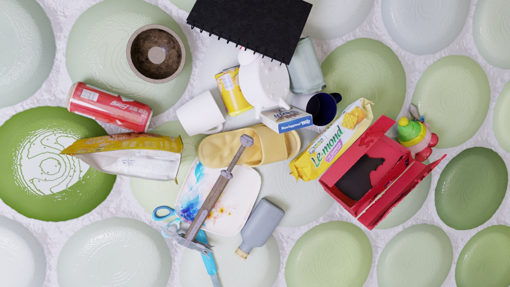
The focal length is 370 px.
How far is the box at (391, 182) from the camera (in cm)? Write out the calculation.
Edges: (369, 230), (445, 154)
Actual size parallel to the image plane ≈ 25.1 cm
Size in the image = √((445 - 369)² + (230 - 154)²) = 107 px
Depth = focal length × actual size / size in the image = 370 × 25.1 / 107 = 86.8 cm
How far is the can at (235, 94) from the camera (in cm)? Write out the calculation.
Edges: (226, 69), (241, 113)
Actual size parallel to the image plane ≈ 10.8 cm
Size in the image = √((241 - 226)² + (113 - 69)²) = 46 px
Depth = focal length × actual size / size in the image = 370 × 10.8 / 46 = 86.9 cm
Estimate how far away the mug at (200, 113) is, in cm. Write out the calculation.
Edges: (195, 96), (216, 133)
Actual size parallel to the image plane ≈ 9.7 cm
Size in the image = √((216 - 195)² + (133 - 96)²) = 43 px
Depth = focal length × actual size / size in the image = 370 × 9.7 / 43 = 83.5 cm
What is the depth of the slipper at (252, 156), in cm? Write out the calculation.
Edges: (198, 159), (299, 136)
Actual size parallel to the image plane ≈ 24.6 cm
Size in the image = √((299 - 198)² + (159 - 136)²) = 104 px
Depth = focal length × actual size / size in the image = 370 × 24.6 / 104 = 87.5 cm
